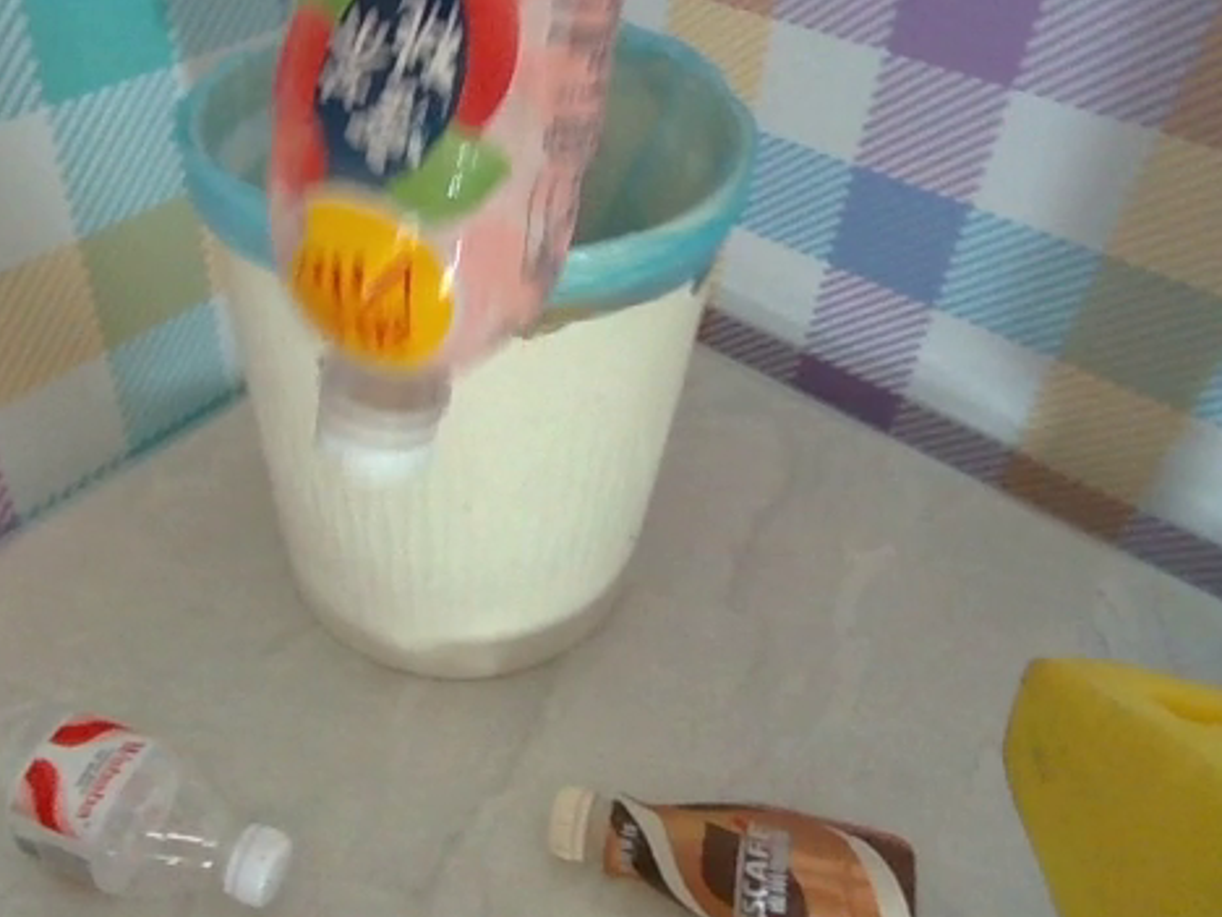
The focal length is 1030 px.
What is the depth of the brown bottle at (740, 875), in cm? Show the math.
Actual size: about 13.9 cm
Opposite edges: (598, 865), (916, 888)
Size in pixels = sqrt((916 - 598)^2 + (888 - 865)^2) = 319 px
Distance from the camera = focal length * actual size / size in pixels = 1030 * 13.9 / 319 = 44.9 cm
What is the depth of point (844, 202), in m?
0.775
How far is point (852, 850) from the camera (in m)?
0.446
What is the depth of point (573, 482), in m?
0.458
